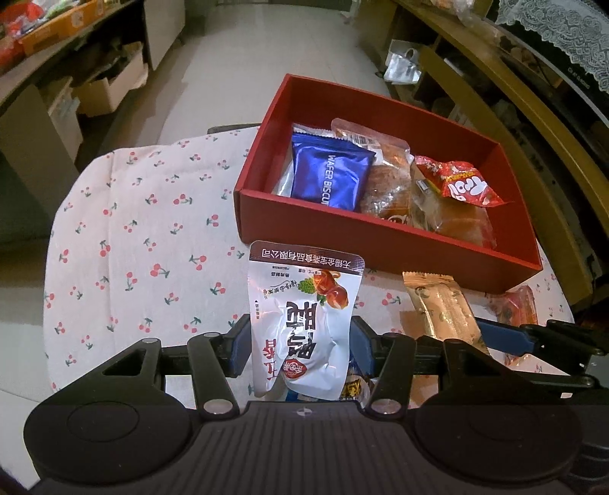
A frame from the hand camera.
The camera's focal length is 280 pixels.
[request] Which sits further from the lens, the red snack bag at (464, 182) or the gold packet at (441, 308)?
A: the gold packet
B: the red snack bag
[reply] B
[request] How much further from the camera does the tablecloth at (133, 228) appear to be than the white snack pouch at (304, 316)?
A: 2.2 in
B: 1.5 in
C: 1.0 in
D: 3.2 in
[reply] D
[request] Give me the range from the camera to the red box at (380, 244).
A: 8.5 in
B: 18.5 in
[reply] A
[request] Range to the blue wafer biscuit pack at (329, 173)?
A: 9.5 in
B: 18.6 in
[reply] A
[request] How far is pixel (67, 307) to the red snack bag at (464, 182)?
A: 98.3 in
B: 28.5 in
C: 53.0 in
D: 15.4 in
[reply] D
